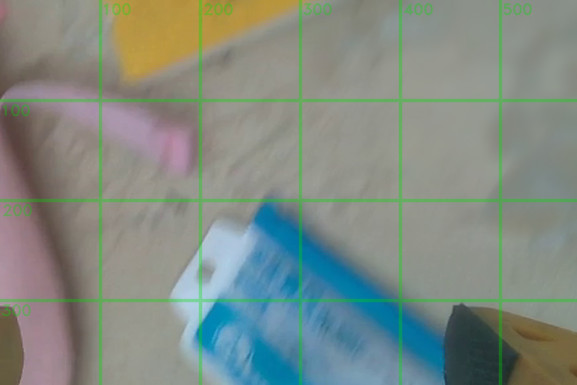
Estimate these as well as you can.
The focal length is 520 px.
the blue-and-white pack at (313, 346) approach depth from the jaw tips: 0.086 meters
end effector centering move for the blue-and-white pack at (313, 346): right 0.032 meters / down 0.098 meters
